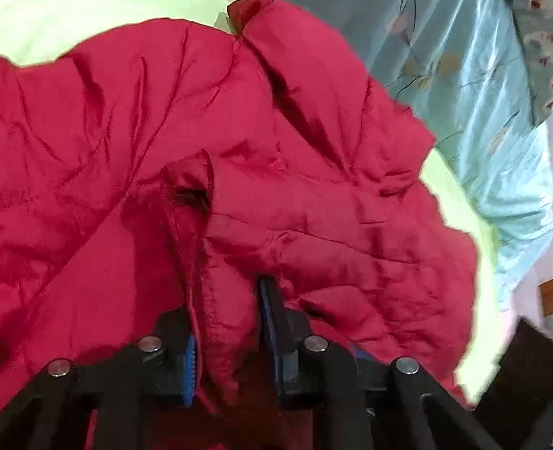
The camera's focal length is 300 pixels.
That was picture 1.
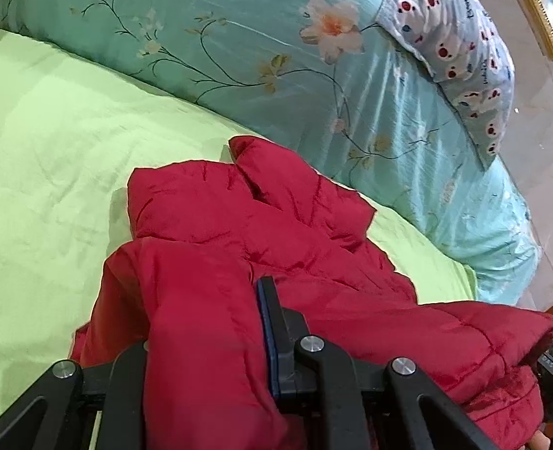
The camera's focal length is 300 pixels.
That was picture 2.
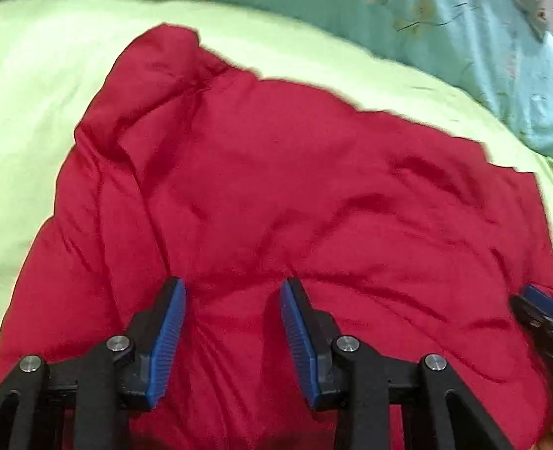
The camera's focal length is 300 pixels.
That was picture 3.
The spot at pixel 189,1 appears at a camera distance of 317 mm.
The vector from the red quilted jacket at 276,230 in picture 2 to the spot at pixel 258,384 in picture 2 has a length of 227 mm.
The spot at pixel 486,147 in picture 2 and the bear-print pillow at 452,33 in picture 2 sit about 350 mm from each other.
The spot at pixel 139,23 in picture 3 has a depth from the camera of 274 mm.
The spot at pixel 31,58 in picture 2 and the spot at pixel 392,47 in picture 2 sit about 547 mm from each other.
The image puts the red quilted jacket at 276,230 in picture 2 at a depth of 297 mm.
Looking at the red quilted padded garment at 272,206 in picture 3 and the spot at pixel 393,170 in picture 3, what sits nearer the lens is the red quilted padded garment at 272,206 in picture 3.
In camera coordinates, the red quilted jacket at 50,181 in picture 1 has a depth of 90 mm.
